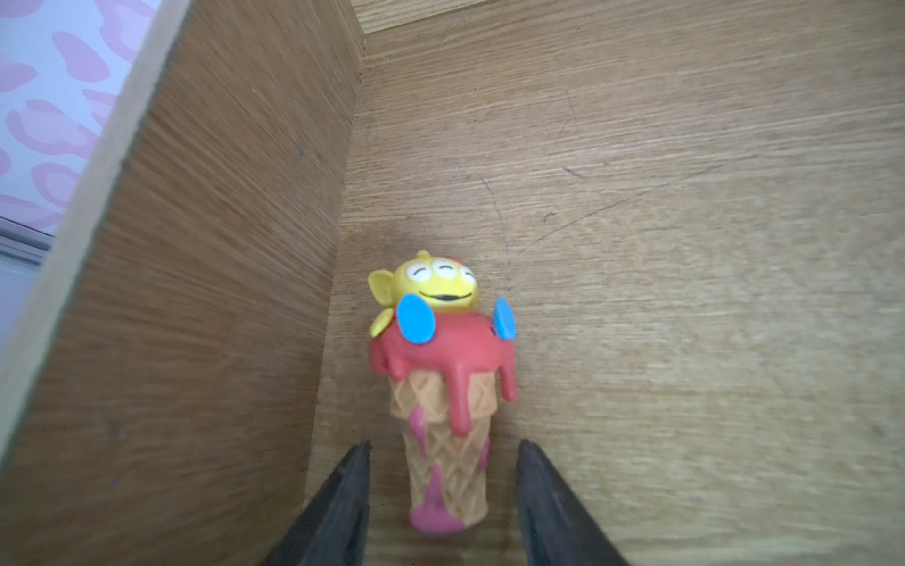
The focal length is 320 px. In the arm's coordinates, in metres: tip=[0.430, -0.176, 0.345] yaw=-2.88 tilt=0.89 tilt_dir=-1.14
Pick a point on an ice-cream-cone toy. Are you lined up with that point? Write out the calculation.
Ice-cream-cone toy: at (443, 393)
Spot straight below the gripper: (442, 461)
Gap right in the picture: about 0.006 m
Gap up in the picture: about 0.015 m
Picture right, in the arm's axes = (cos(yaw), sin(yaw)) = (cos(-2.88), sin(-2.88)) = (-0.966, -0.259)
Picture up, in the arm's axes = (-sin(yaw), cos(yaw)) = (0.259, -0.966)
Move = gap right * picture right + gap up * picture up = 0.006 * (-0.966, -0.259) + 0.015 * (0.259, -0.966) = (-0.002, -0.016) m
Goal = tip + move = (0.430, -0.176) + (-0.002, -0.016) = (0.428, -0.192) m
Length of the move = sqrt((-0.002)^2 + (-0.016)^2) = 0.016 m
Lined up (within 0.02 m)? 0.016 < 0.02, so yes
